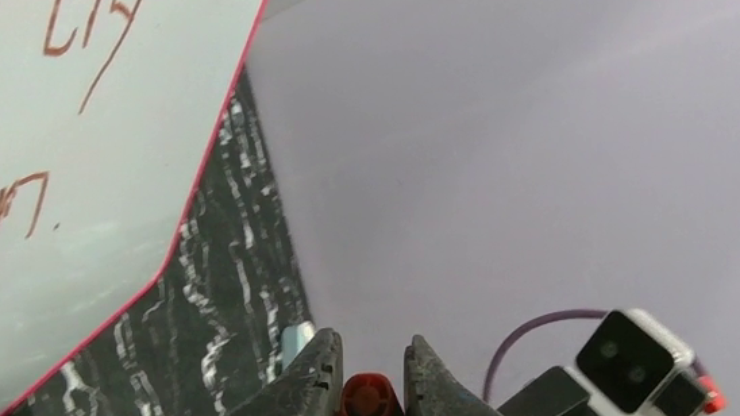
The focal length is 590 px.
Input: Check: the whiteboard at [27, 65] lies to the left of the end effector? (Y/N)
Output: Y
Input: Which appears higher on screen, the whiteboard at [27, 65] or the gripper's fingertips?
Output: The whiteboard at [27, 65] is higher in the photo.
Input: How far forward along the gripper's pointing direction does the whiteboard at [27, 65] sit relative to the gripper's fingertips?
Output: 9.0 centimeters or so.
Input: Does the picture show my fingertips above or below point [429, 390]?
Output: The fingertips appear above point [429, 390] in the picture.
